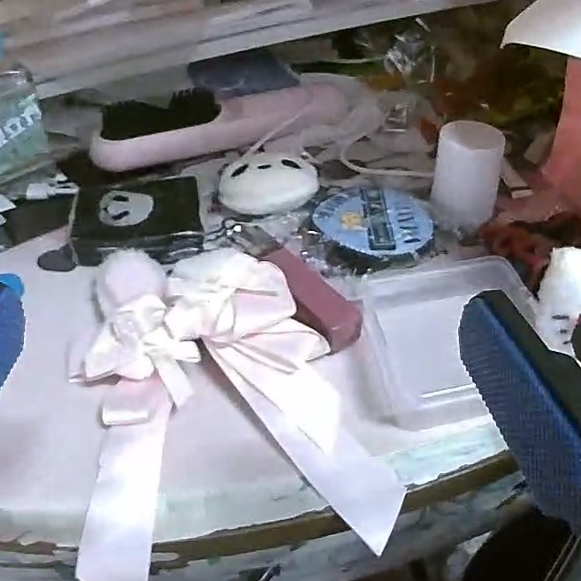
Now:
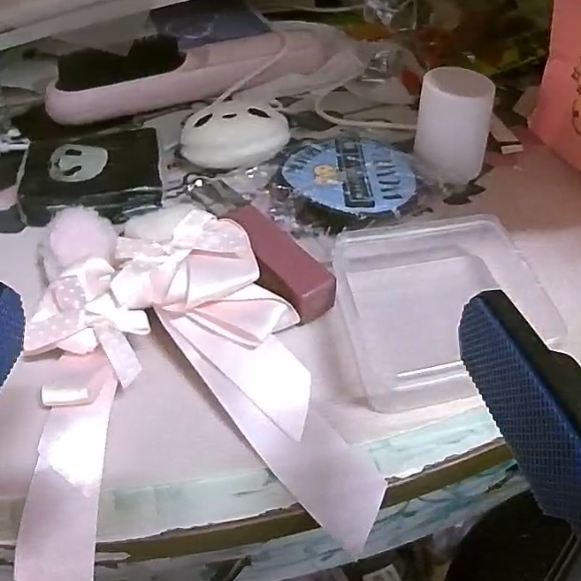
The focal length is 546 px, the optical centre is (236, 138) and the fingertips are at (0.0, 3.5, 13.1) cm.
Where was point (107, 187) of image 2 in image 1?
[154, 231]
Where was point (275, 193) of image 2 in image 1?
[306, 237]
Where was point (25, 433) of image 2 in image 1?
[86, 448]
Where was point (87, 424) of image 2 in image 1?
[144, 440]
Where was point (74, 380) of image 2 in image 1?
[132, 402]
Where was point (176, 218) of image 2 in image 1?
[221, 261]
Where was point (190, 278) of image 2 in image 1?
[236, 313]
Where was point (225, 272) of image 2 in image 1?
[265, 308]
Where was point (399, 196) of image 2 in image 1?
[417, 240]
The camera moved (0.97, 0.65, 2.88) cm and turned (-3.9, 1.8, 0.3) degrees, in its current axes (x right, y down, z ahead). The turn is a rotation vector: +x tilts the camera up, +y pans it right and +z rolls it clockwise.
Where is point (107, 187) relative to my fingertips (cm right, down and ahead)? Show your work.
Match in image 1: (154, 231)
Lens distortion: small
Without the rotation = (154, 231) rotated by (3.9, -1.8, -0.3) degrees = (138, 194)
Disparity in x = 138 - 107 = 31 px
Pixels from centre = 138 - 236 = -98 px
Depth = (focal length × move right - pixels from centre × move ahead) / disparity = (546 × 0.97 - (-98) × 2.88) / 31 = (529.62 - (-282.24)) / 31 = 811.86 / 31 = 26.2 cm
Right of the camera = (x - centre x) × depth / focal length = (107 - 236) × 26.2 / 546 = -6.2 cm
Down from the camera = (y - centre y) × depth / focal length = (187 - 138) × 26.2 / 546 = 2.4 cm
Offset = (right, down, depth) - fingertips = (-6.2, 2.4, 26.2) - (0.0, 3.5, 13.1) = (-6.2, -1.1, 13.1) cm
Would closing now pinch that exact spot? no
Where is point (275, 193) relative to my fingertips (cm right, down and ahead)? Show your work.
Match in image 1: (306, 237)
Lens distortion: too large to triangulate
Depth by eye ≈ 26.4 cm
Right of the camera = (x - centre x) × depth / focal length = (275 - 236) × 26.4 / 546 = 1.9 cm
Down from the camera = (y - centre y) × depth / focal length = (193 - 138) × 26.4 / 546 = 2.7 cm
Offset = (right, down, depth) - fingertips = (1.9, 2.7, 26.4) - (0.0, 3.5, 13.1) = (1.9, -0.8, 13.3) cm
Would closing now pinch that exact spot? no
